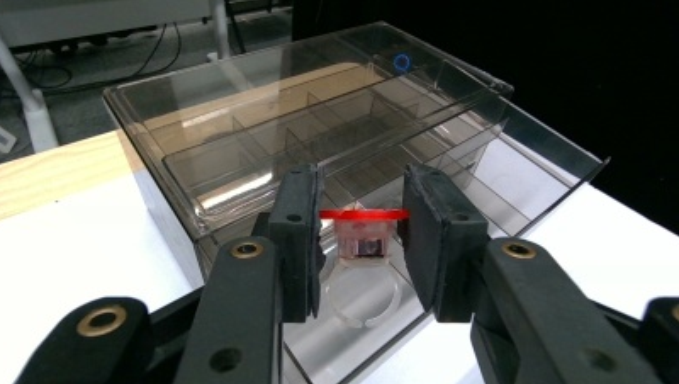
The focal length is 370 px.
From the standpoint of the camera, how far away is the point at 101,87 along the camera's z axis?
155.8 centimetres

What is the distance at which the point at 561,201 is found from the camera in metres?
0.193

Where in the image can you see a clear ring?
(359, 299)

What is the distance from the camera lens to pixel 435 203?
0.086m

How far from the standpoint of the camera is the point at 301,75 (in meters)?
0.283

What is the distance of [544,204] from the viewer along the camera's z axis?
0.798ft

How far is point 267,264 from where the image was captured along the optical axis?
2.70 inches

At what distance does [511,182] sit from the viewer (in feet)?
0.849

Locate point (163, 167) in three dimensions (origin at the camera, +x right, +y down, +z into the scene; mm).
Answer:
(-81, -11, 168)

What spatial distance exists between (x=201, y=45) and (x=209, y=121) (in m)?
1.935

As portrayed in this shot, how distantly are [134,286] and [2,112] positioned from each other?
65.91 inches

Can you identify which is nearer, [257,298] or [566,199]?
[257,298]

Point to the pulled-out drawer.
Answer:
[257,167]

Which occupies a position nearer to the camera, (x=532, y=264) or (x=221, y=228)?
(x=532, y=264)

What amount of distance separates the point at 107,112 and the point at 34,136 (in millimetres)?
262

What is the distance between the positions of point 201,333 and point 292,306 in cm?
3.3

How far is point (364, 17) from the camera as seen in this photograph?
47.60 inches

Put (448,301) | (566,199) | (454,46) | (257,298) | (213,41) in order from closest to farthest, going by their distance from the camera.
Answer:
(257,298) < (448,301) < (566,199) < (454,46) < (213,41)

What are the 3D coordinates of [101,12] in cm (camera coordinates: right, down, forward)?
(-86.5, -65.0, 131.7)
